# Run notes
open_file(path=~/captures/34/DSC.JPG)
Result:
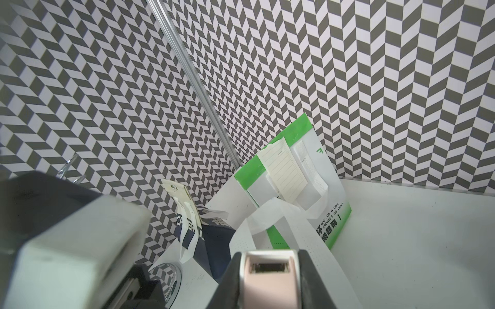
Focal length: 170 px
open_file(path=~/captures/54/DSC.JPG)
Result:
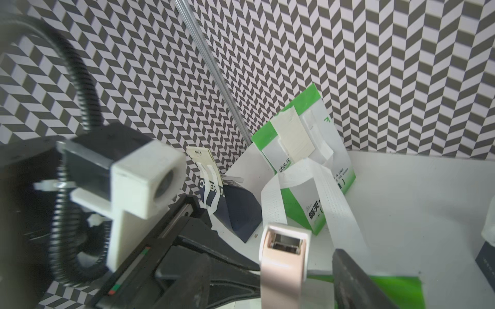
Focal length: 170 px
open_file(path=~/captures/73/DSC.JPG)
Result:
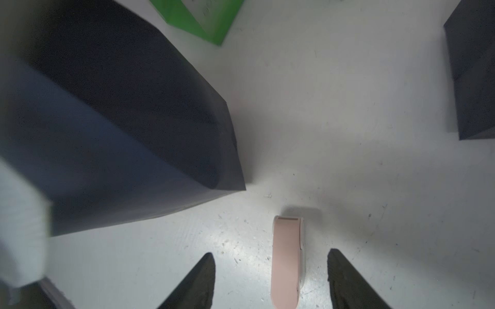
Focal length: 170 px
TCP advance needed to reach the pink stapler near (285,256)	1.3 in.
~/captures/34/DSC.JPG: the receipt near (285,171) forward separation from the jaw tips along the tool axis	9.2 in.
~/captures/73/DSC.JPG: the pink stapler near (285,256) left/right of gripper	Right.
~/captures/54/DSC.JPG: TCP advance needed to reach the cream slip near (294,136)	11.9 in.
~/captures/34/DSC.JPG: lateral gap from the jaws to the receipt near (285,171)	1.8 in right.
